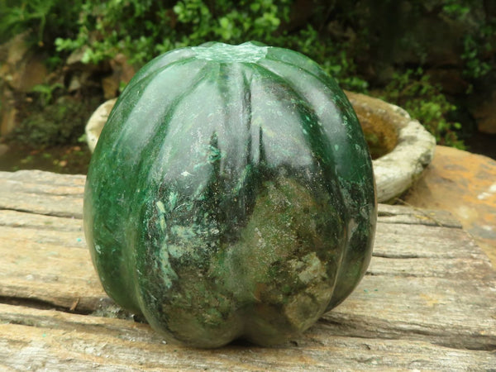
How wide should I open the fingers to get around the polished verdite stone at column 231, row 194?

about 13.8 centimeters

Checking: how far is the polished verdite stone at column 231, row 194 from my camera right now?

about 37.7 centimeters

